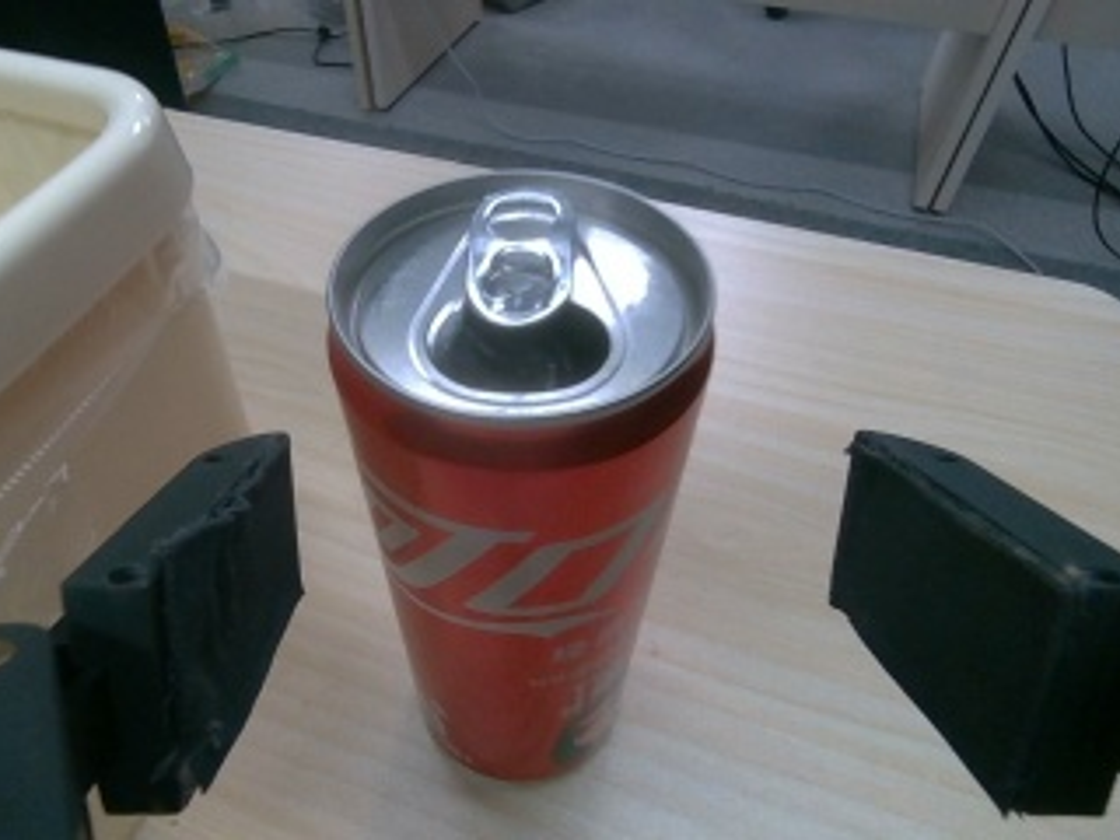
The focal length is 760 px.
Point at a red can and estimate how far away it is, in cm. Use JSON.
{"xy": [526, 474], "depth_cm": 9.8}
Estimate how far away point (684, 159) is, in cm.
160.1
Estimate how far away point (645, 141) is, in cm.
164.3
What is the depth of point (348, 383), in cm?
10.4
